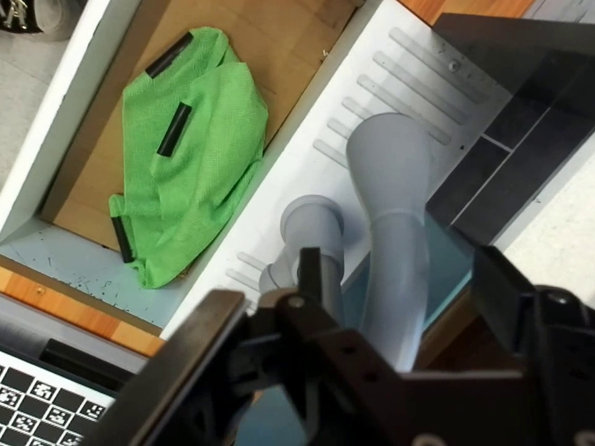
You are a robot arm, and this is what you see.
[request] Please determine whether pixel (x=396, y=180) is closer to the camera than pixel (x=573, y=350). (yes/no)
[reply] No.
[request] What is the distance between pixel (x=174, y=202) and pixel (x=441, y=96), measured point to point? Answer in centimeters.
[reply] 25.0 centimeters.
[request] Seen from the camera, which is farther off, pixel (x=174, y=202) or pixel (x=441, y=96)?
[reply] Pixel (x=174, y=202).
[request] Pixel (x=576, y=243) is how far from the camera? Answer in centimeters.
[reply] 86.9 centimeters.
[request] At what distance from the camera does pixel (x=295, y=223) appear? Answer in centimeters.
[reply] 32.5 centimeters.
